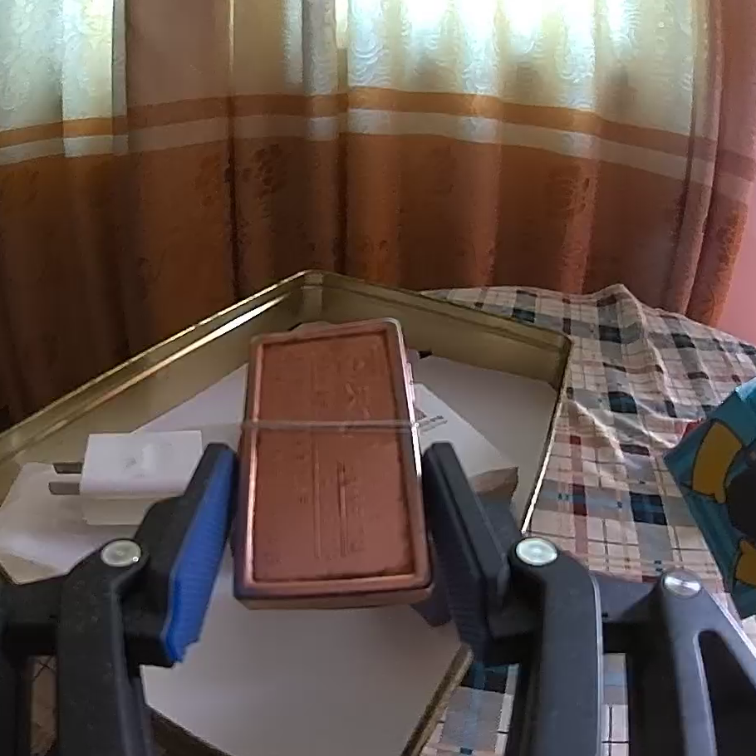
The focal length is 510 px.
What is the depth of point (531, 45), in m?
0.61
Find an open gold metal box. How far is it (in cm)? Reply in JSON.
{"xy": [144, 375], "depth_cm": 25.1}
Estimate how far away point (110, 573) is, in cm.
7.0
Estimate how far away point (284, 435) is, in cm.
11.8
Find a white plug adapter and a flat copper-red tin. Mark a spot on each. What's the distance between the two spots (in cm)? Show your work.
White plug adapter: at (131, 474), depth ≈ 16.8 cm
Flat copper-red tin: at (331, 466), depth ≈ 11.1 cm
Gap across the image ≈ 7.5 cm
Depth gap = 16.8 - 11.1 = 5.7 cm
Distance = sqrt(gap across the image^2 + depth gap^2) = sqrt(7.5^2 + 5.7^2) = 9.4 cm
